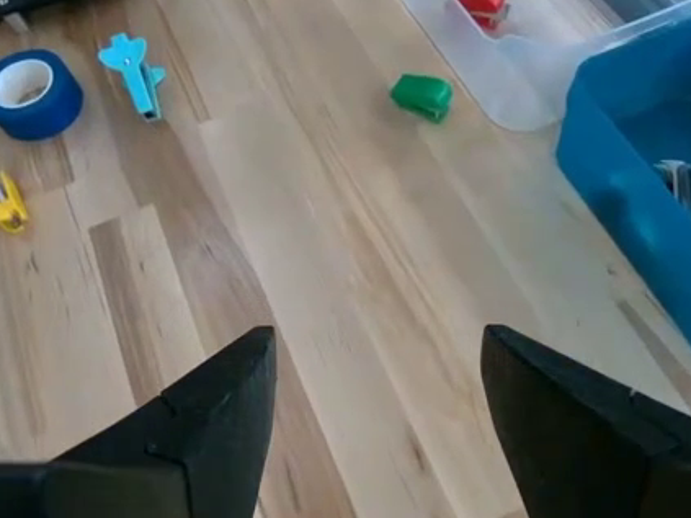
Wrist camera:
Prompt: If I crop a thin strip at a time from the right side, which of the green block near 422,92 or the tape roll stays in the picture longer?
Response: the tape roll

Prompt: Does the tape roll come after or before the image centre in a left-to-right scan?
Response: before

